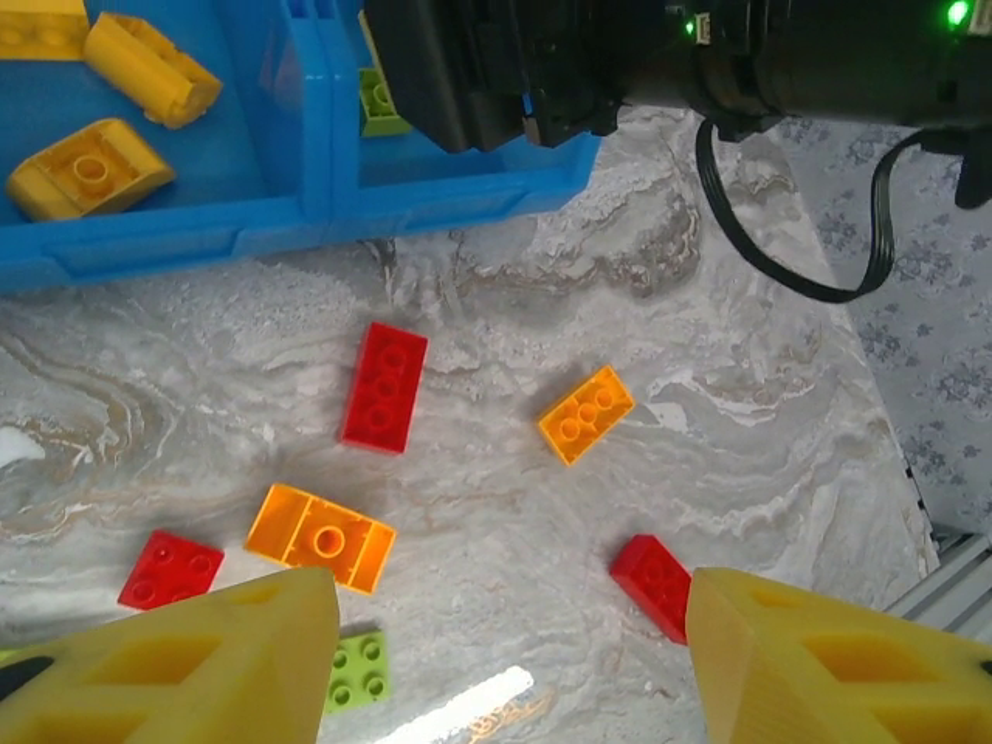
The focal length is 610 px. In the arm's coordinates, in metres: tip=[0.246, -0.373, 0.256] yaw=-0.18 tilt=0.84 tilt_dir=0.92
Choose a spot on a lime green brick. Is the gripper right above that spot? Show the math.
Lime green brick: pixel (360, 675)
Going straight down, the gripper lands at: (293, 564)
Gap right in the image ~ 0.034 m
Gap up in the image ~ -0.051 m
Image right, in the arm's axes = (cos(yaw), sin(yaw)) = (cos(-0.18), sin(-0.18)) = (0.984, -0.179)
Image up, in the arm's axes = (-sin(yaw), cos(yaw)) = (0.179, 0.984)
Move = gap right * image right + gap up * image up = 0.034 * (0.984, -0.179) + (-0.051) * (0.179, 0.984) = (0.024, -0.056) m
Goal = tip + move = (0.246, -0.373) + (0.024, -0.056) = (0.270, -0.429) m
Distance to move = sqrt(0.024**2 + (-0.056)**2) = 0.061 m
Lined up (within 0.02 m)? 0.061 >= 0.02, so no
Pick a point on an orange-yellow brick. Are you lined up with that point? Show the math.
Orange-yellow brick: pixel (594, 409)
Going straight down, the gripper lands at: (293, 564)
Gap right in the image ~ 0.162 m
Gap up in the image ~ 0.088 m
Image right, in the arm's axes = (cos(yaw), sin(yaw)) = (cos(-0.18), sin(-0.18)) = (0.984, -0.179)
Image up, in the arm's axes = (-sin(yaw), cos(yaw)) = (0.179, 0.984)
Move = gap right * image right + gap up * image up = 0.162 * (0.984, -0.179) + 0.088 * (0.179, 0.984) = (0.175, 0.058) m
Goal = tip + move = (0.246, -0.373) + (0.175, 0.058) = (0.421, -0.315) m
Distance to move = sqrt(0.175**2 + 0.058**2) = 0.184 m
Lined up (within 0.02 m)? 0.184 >= 0.02, so no
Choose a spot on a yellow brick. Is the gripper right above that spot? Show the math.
Yellow brick: pixel (129, 50)
Going straight down, the gripper lands at: (293, 564)
Gap right in the image ~ -0.102 m
Gap up in the image ~ 0.229 m
Image right, in the arm's axes = (cos(yaw), sin(yaw)) = (cos(-0.18), sin(-0.18)) = (0.984, -0.179)
Image up, in the arm's axes = (-sin(yaw), cos(yaw)) = (0.179, 0.984)
Move = gap right * image right + gap up * image up = -0.102 * (0.984, -0.179) + 0.229 * (0.179, 0.984) = (-0.059, 0.244) m
Goal = tip + move = (0.246, -0.373) + (-0.059, 0.244) = (0.187, -0.129) m
Distance to move = sqrt((-0.059)**2 + 0.244**2) = 0.251 m
Lined up (within 0.02 m)? 0.251 >= 0.02, so no
